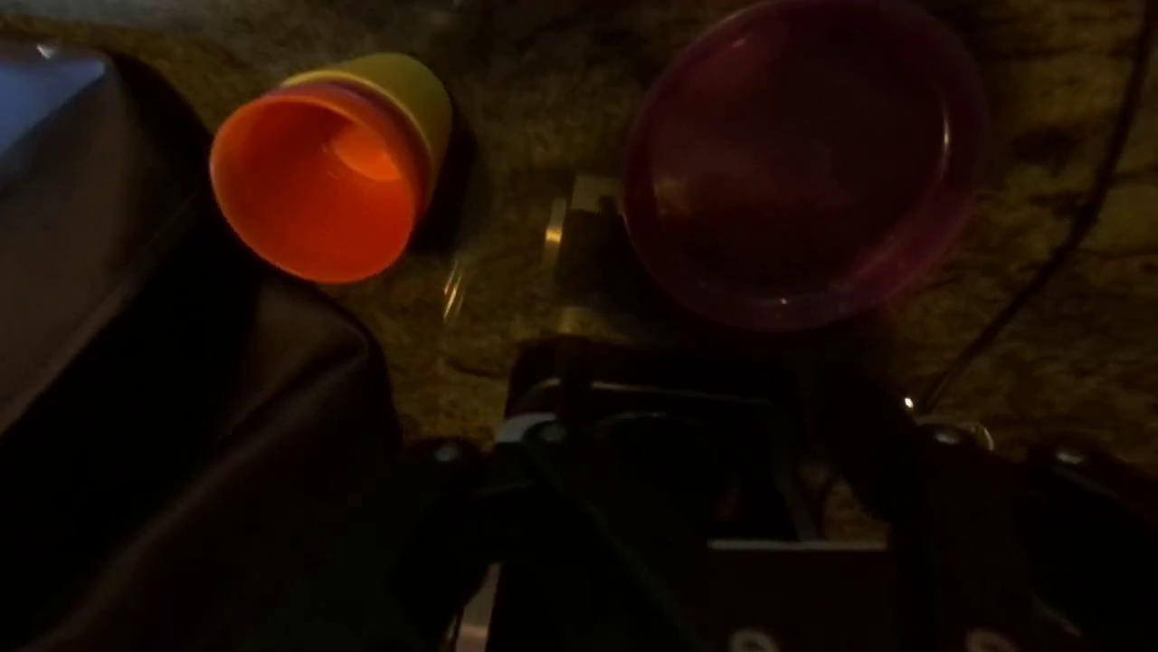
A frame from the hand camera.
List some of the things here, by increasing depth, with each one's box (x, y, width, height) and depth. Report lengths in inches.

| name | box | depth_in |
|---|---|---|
| yellow plastic cup | [282, 53, 170, 155] | 11.7 |
| orange plastic cup | [210, 82, 222, 201] | 12.2 |
| purple plastic plate | [624, 0, 364, 331] | 14.2 |
| dark leather bag | [0, 43, 400, 607] | 15.3 |

